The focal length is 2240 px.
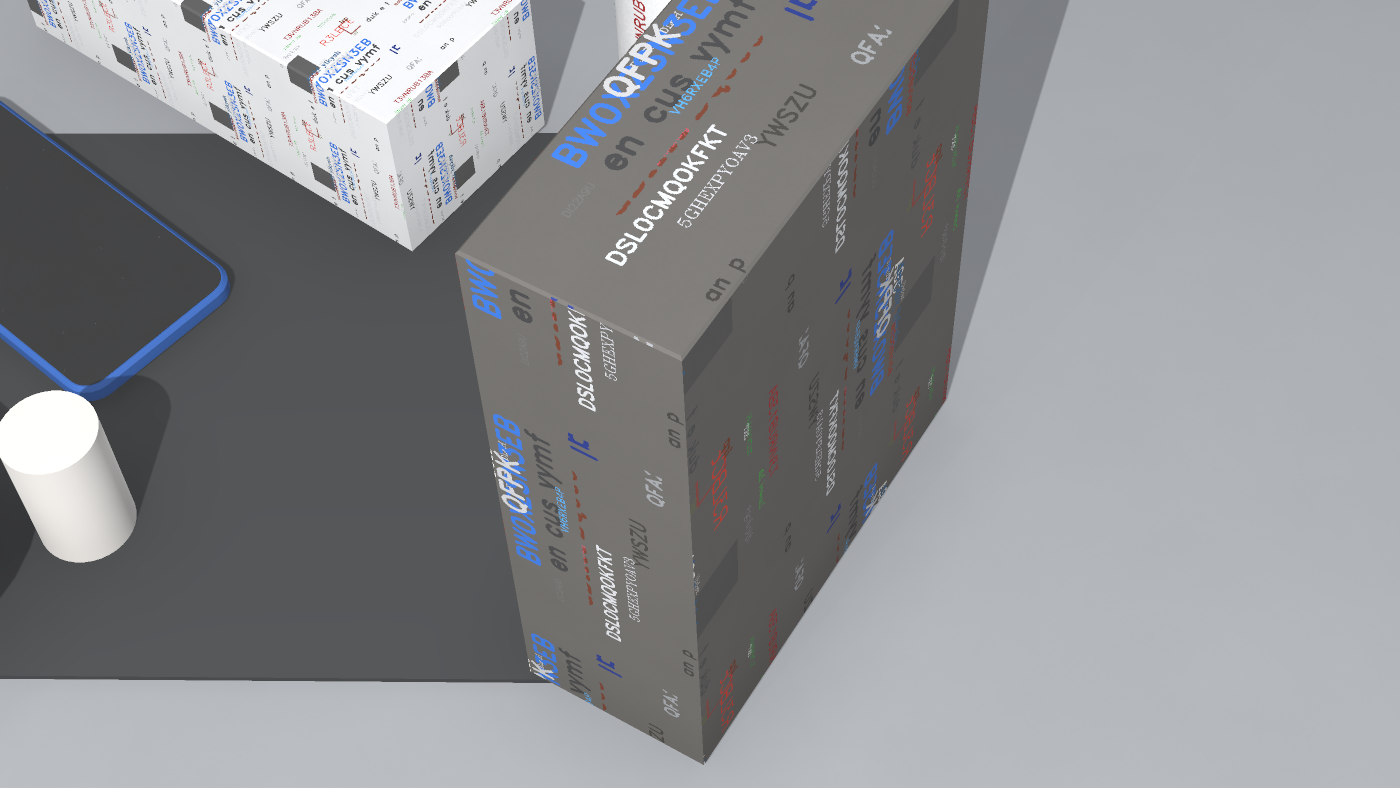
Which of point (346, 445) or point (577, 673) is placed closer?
point (577, 673)

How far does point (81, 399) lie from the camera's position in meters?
0.720

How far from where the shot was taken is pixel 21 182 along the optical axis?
0.835 metres

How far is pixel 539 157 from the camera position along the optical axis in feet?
1.845

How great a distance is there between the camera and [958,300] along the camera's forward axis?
2.638 feet

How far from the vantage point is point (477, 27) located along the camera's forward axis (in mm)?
789

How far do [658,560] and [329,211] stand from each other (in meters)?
0.282

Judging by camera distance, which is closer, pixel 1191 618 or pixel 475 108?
pixel 1191 618

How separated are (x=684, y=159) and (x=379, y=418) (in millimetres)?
251

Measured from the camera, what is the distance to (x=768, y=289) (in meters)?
0.558

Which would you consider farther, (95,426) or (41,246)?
(41,246)

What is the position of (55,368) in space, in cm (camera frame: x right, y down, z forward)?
(-22.5, -0.9, 78.4)

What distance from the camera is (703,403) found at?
1.808 feet

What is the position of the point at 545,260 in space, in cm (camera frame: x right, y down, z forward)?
(-3.7, -3.2, 54.3)

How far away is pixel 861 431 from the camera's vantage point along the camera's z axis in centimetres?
69.4

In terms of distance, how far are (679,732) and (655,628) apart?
0.059 metres

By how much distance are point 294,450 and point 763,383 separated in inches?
9.54
